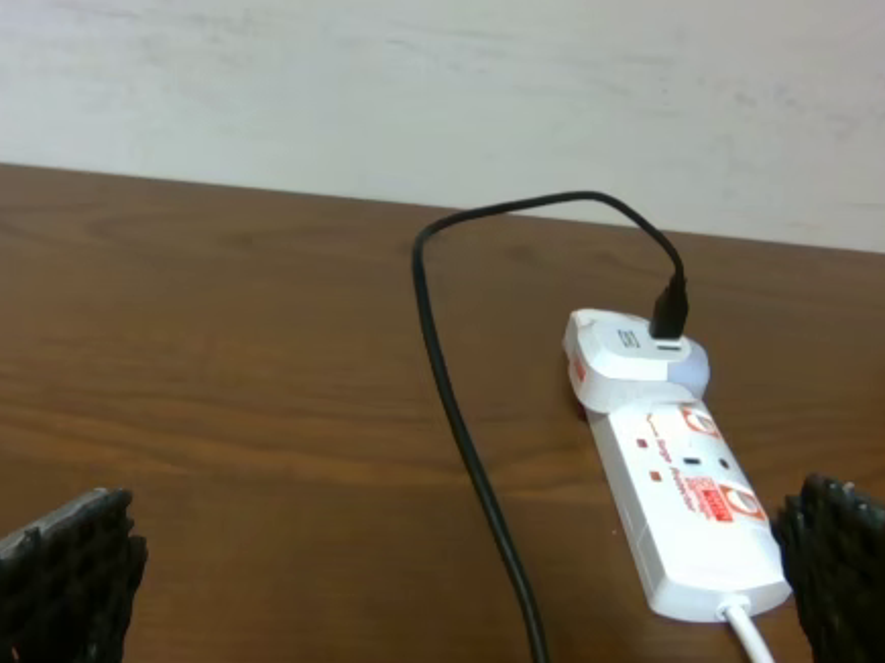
Check whether the white adapter sits less than 40 cm away from the jaw tips. (Y/N) Y
How far would my fingertips travel in a straight line to get to the socket? approx. 25.0 cm
